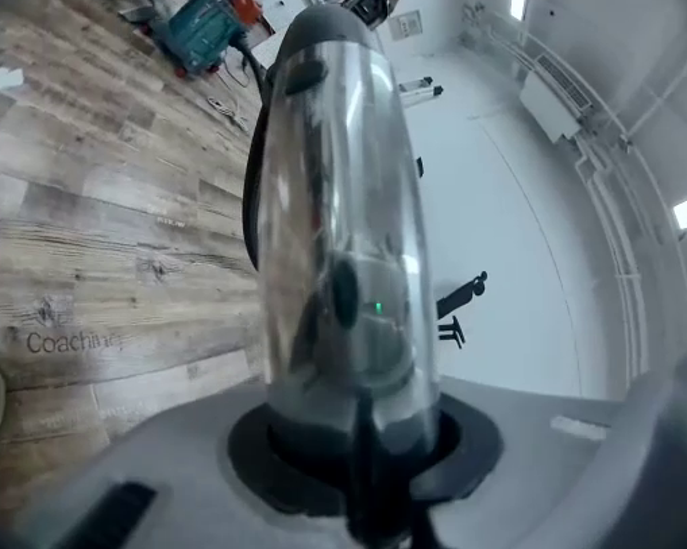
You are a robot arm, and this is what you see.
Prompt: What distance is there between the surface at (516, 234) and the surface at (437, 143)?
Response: Approximately 5.0 ft.

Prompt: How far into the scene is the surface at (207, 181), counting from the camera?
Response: Approximately 2.1 ft.

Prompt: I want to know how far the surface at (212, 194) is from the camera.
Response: Approximately 2.1 ft.

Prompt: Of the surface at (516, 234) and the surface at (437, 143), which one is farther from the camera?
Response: The surface at (437, 143).

